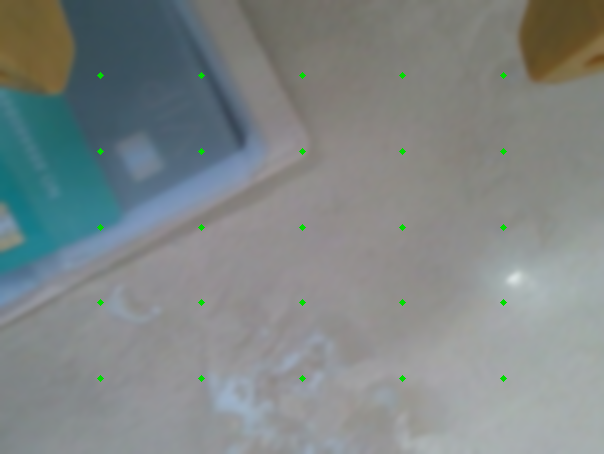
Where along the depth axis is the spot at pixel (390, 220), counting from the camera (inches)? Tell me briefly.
The depth is 5.9 inches.
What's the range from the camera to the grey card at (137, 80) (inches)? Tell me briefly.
Somewhere near 4.7 inches.
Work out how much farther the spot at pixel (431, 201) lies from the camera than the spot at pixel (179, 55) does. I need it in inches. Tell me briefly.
Close to 1.1 inches.
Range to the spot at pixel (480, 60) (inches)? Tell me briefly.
Around 5.9 inches.
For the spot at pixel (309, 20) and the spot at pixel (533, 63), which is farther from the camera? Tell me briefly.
The spot at pixel (309, 20) is the farther one.
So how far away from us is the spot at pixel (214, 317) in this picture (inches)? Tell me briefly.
Approximately 5.4 inches.
